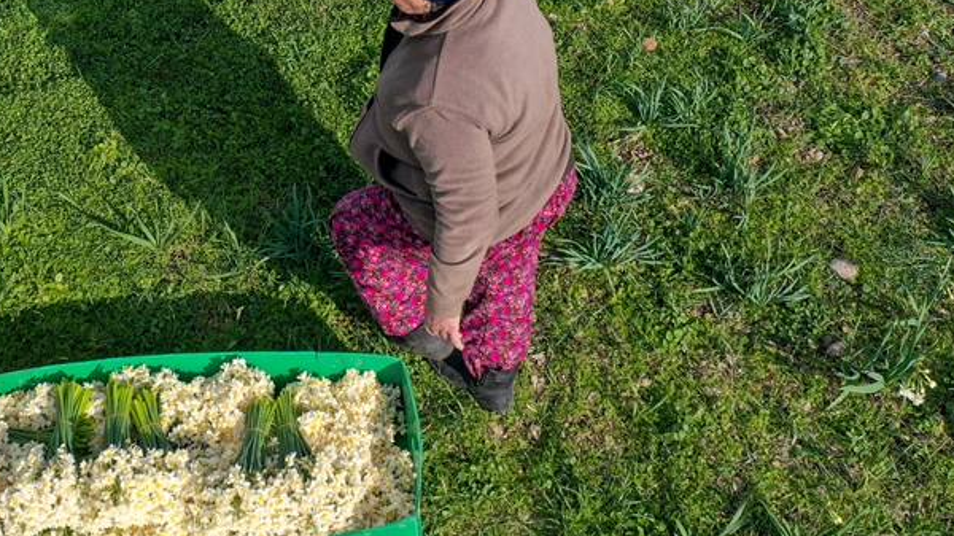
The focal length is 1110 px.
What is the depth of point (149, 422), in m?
3.676
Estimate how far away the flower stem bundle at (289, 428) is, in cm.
362.9
